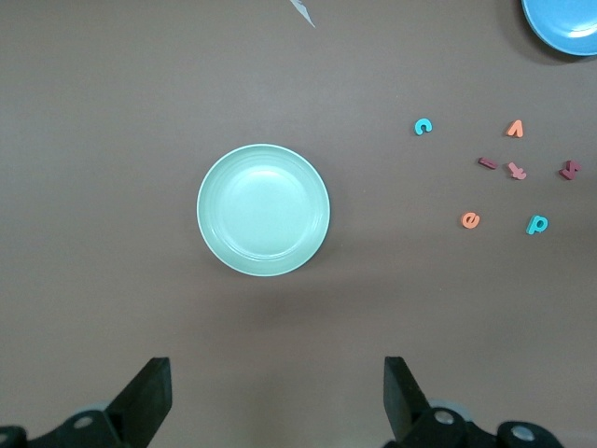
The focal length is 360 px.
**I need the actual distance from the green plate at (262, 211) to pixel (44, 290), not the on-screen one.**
My estimate is 37.8cm.

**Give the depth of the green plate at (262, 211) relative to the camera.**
It's roughly 55.5cm from the lens.

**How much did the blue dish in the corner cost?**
Can't tell from the photo.

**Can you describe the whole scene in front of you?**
I see a plain grey-brown surface with a pale green plate left of centre and part of a blue dish in the top right corner. Several small colourful letter-shaped pieces are scattered on the right side. Two dark gripper fingers reach in from the bottom edge.

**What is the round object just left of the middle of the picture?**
It is a pale green plate.

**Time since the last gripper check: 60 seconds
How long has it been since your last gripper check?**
It has been 60 seconds since the last gripper check.

